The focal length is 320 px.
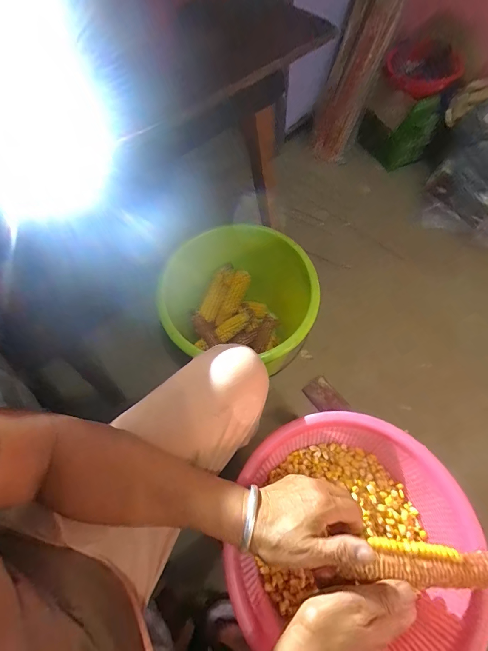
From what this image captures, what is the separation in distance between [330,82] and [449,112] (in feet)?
1.472

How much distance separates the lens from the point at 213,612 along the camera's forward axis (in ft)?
2.150

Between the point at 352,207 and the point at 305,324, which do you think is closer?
the point at 305,324

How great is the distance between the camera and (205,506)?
0.319 meters

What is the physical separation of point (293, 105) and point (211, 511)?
1.546 m

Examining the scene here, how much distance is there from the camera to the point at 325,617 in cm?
27.8

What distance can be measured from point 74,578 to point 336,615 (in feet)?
0.846

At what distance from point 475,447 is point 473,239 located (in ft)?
2.304

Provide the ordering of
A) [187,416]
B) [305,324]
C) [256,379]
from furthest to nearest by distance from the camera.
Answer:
[305,324] → [256,379] → [187,416]

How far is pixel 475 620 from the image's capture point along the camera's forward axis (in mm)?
329

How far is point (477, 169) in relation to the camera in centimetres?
108.8

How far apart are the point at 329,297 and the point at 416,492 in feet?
2.220

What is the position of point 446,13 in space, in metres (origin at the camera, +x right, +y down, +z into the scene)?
(0.679, -1.042, 1.086)

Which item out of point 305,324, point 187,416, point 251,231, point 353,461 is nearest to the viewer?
point 187,416

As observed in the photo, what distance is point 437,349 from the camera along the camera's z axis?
986mm

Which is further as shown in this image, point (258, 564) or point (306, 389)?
point (306, 389)

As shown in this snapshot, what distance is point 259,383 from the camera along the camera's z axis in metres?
0.423

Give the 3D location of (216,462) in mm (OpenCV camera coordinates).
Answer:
(-34, 170, 402)

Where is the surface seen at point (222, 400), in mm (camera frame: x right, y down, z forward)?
(-25, 89, 386)

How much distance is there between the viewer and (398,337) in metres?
1.006

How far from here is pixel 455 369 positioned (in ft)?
3.140

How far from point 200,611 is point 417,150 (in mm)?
1634

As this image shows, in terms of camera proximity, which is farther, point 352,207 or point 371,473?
point 352,207
